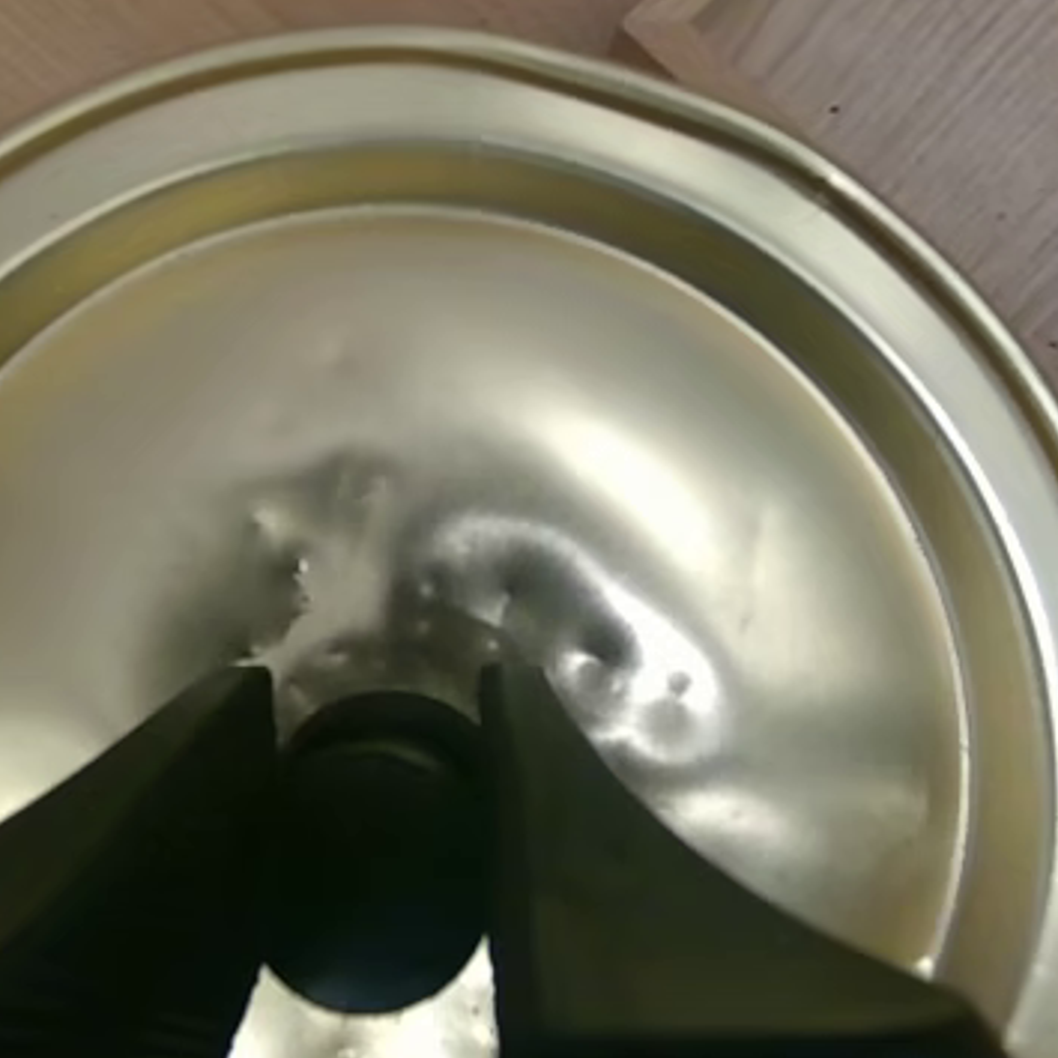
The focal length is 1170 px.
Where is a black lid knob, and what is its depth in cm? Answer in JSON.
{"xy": [384, 880], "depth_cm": 11.7}
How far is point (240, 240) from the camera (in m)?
0.140
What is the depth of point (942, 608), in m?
0.137
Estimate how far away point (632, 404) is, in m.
0.139
